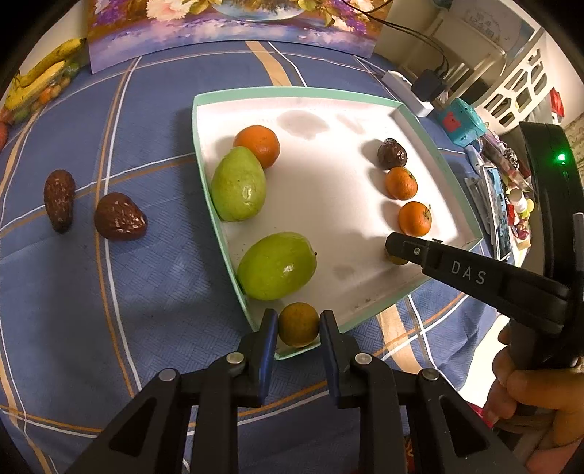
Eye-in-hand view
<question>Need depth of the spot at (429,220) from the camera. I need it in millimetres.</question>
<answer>183 mm</answer>
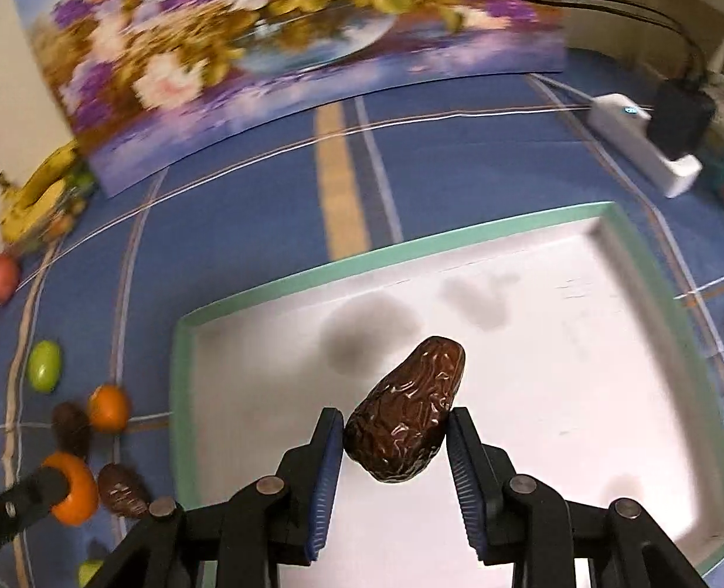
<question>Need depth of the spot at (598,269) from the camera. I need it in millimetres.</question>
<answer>196 mm</answer>
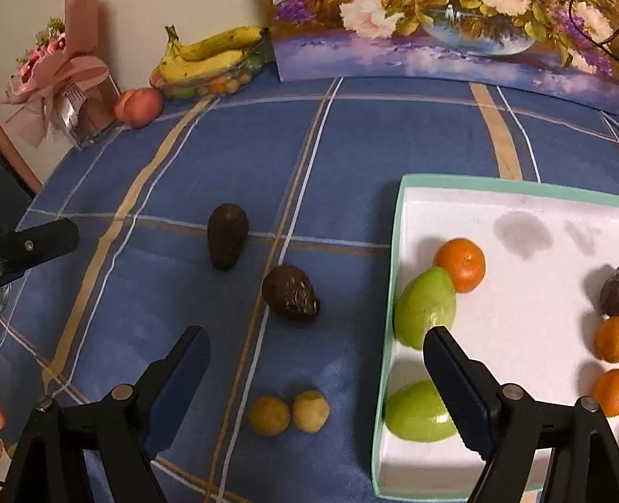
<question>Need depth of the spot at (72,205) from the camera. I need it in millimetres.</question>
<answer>390 mm</answer>
